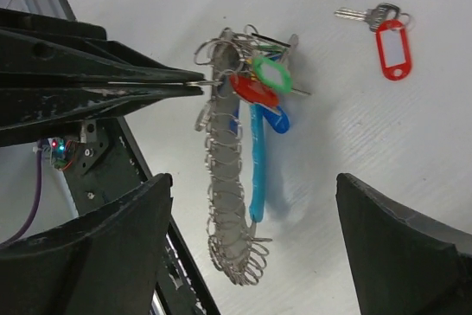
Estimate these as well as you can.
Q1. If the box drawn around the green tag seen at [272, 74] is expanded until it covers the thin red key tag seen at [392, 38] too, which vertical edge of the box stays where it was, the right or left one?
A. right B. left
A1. B.

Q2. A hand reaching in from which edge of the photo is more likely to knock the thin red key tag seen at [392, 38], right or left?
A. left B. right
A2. B.

